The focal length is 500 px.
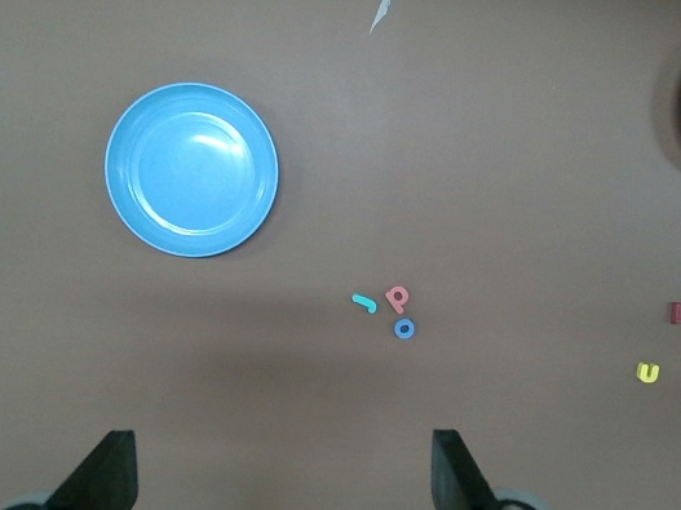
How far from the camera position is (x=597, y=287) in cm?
64.5

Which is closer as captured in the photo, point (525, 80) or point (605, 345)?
point (525, 80)

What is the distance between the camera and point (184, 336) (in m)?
0.62

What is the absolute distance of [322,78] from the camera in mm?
590

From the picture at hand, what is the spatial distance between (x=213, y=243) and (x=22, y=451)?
0.37 metres

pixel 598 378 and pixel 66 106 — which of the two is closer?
pixel 66 106

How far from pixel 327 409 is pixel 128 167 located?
15.23 inches

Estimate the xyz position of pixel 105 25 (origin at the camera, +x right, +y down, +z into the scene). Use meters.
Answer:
(-0.275, -0.269, 0.566)

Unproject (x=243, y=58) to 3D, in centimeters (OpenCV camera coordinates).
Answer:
(-11.5, -23.1, 58.2)

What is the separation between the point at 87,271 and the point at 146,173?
0.14m

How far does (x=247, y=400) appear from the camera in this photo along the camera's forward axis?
2.077 ft

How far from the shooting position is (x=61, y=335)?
0.61m

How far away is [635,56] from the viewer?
24.09 inches

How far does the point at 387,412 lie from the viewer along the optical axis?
2.122 ft

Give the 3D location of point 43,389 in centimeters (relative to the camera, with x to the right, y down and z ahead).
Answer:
(-37.7, 17.0, 61.4)

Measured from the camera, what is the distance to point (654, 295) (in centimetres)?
65.1

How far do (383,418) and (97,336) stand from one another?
37.6 centimetres

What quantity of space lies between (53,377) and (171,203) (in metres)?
0.27

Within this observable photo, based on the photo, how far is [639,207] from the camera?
0.64m

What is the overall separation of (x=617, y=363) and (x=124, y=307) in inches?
24.80
